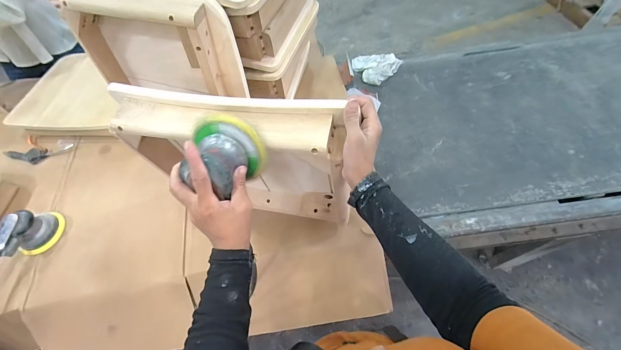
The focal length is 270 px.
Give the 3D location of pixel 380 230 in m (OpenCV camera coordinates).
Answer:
(0.094, 0.075, 0.369)

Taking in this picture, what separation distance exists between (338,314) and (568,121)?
93.1 cm

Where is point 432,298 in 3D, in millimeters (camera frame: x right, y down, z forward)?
(148, 149, 331)

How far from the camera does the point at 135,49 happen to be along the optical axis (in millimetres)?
667

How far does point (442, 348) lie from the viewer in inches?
10.37

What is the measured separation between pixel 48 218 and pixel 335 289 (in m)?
0.80

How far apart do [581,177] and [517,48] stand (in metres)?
0.62

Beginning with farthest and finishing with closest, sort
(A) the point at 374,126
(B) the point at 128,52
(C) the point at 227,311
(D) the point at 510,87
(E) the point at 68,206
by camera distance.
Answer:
1. (D) the point at 510,87
2. (E) the point at 68,206
3. (B) the point at 128,52
4. (A) the point at 374,126
5. (C) the point at 227,311

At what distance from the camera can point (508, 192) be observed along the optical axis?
28.84 inches

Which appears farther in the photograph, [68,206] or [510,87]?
[510,87]

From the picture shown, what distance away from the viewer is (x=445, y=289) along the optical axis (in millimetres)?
321

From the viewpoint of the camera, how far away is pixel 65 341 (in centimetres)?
68.6

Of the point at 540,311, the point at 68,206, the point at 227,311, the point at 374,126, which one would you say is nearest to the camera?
the point at 227,311

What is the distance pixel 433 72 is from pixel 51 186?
133.4 cm

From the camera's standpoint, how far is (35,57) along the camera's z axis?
110.3 cm

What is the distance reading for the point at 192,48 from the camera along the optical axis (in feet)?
1.75

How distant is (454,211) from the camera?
71.8 cm

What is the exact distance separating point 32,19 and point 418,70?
1490mm

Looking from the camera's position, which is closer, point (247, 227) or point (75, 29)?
point (247, 227)

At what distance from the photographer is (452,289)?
0.32 metres

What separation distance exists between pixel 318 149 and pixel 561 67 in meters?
1.16

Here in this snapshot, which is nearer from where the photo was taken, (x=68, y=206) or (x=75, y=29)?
(x=75, y=29)

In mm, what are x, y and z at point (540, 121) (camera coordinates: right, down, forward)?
(731, -170, 870)
